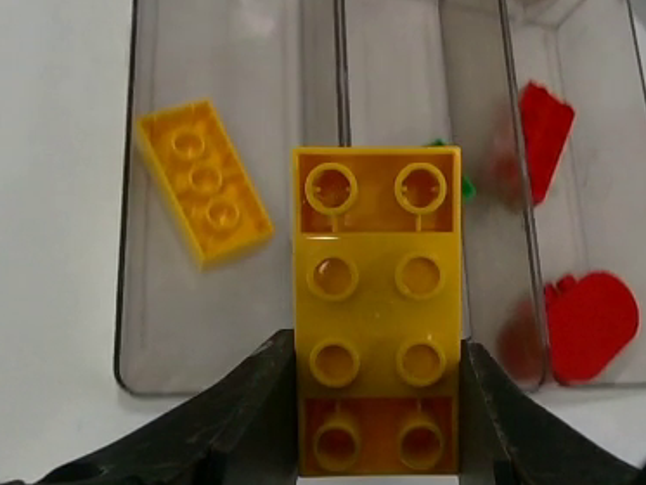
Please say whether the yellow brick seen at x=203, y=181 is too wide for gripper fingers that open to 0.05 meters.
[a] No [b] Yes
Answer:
[a] No
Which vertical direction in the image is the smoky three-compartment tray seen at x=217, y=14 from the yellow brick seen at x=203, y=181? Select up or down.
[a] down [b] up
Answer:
[b] up
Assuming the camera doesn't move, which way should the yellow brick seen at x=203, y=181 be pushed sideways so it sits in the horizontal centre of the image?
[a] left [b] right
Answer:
[b] right
